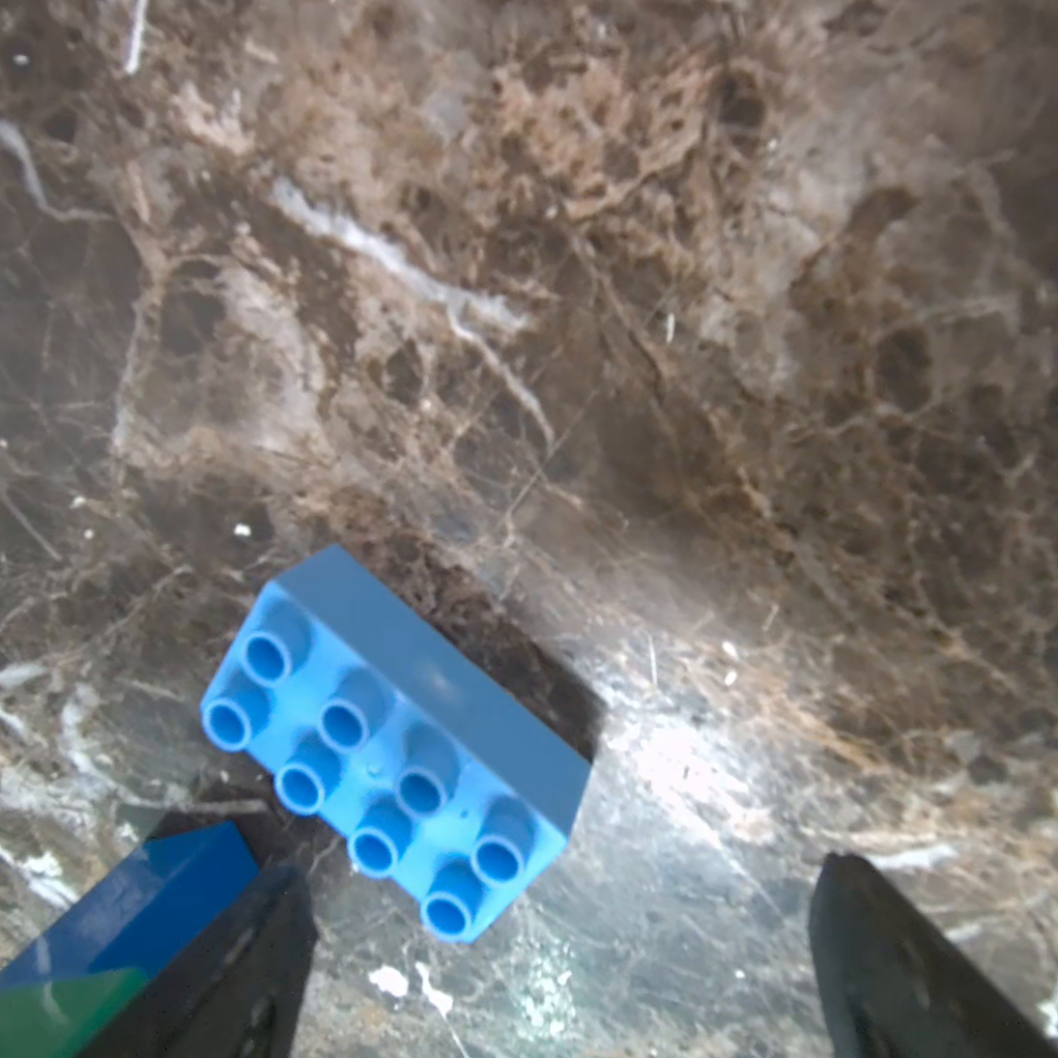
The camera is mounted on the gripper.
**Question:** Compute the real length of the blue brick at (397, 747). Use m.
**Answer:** Around 0.062 m.

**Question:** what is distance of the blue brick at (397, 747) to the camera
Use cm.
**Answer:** Around 10.7 cm.

